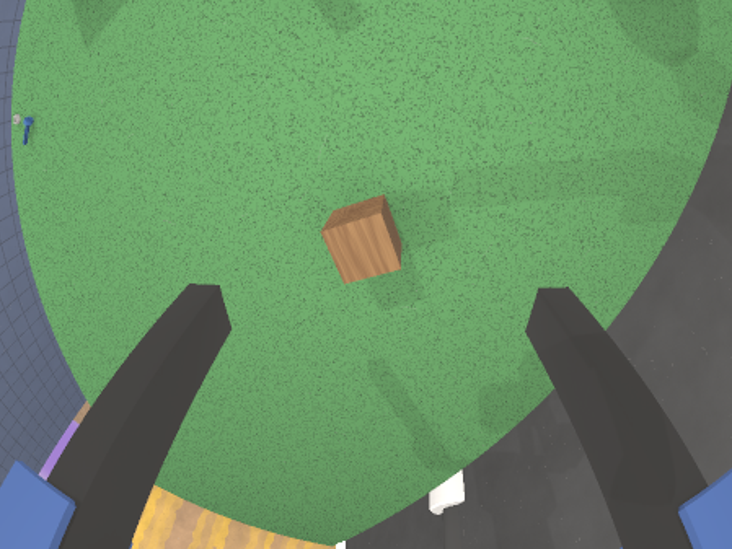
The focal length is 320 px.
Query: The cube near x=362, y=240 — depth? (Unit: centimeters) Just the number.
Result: 15.8
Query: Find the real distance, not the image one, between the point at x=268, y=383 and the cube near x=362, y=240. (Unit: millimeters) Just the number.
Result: 194
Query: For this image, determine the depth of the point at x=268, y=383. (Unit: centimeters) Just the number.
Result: 28.0
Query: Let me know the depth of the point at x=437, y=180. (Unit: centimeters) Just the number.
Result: 16.9
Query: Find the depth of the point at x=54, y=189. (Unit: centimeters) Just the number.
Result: 19.6
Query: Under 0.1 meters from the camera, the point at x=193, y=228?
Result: no
